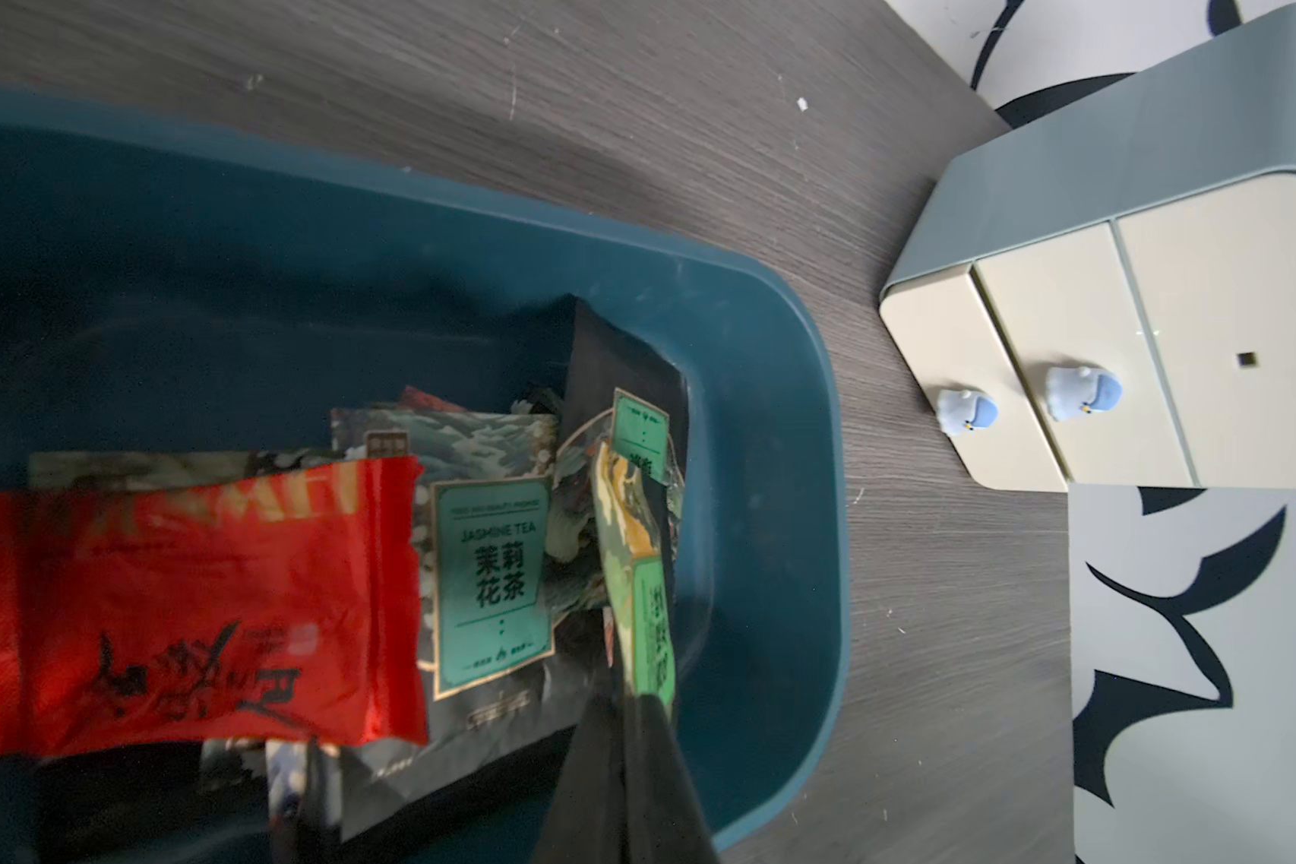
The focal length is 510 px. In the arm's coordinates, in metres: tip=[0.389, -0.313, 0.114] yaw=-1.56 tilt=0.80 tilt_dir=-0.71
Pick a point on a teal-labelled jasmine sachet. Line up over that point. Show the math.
Teal-labelled jasmine sachet: pixel (495, 584)
Spot straight below the gripper: (502, 659)
Error right in the picture ≈ -0.003 m
Error up in the picture ≈ 0.019 m
Picture right, in the arm's axes = (cos(yaw), sin(yaw)) = (cos(-1.56), sin(-1.56)) = (0.011, -1.000)
Picture up, in the arm's axes = (-sin(yaw), cos(yaw)) = (1.000, 0.011)
Move = error right × picture right + error up × picture up = -0.003 × (0.011, -1.000) + 0.019 × (1.000, 0.011) = (0.019, 0.003) m
New position = tip + move = (0.389, -0.313) + (0.019, 0.003) = (0.408, -0.310) m
Distance to move = √(0.019² + 0.003²) = 0.019 m
Lined up before the move (within 0.02 m)? 0.019 < 0.02, so yes
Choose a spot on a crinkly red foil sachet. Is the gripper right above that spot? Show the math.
Crinkly red foil sachet: pixel (180, 608)
Spot straight below the gripper: (502, 659)
Error right in the picture ≈ -0.069 m
Error up in the picture ≈ 0.020 m
Picture right, in the arm's axes = (cos(yaw), sin(yaw)) = (cos(-1.56), sin(-1.56)) = (0.011, -1.000)
Picture up, in the arm's axes = (-sin(yaw), cos(yaw)) = (1.000, 0.011)
Move = error right × picture right + error up × picture up = -0.069 × (0.011, -1.000) + 0.020 × (1.000, 0.011) = (0.019, 0.069) m
New position = tip + move = (0.389, -0.313) + (0.019, 0.069) = (0.408, -0.244) m
Distance to move = √(0.019² + 0.069²) = 0.072 m
Lined up (within 0.02 m)? 0.072 ≥ 0.02, so no
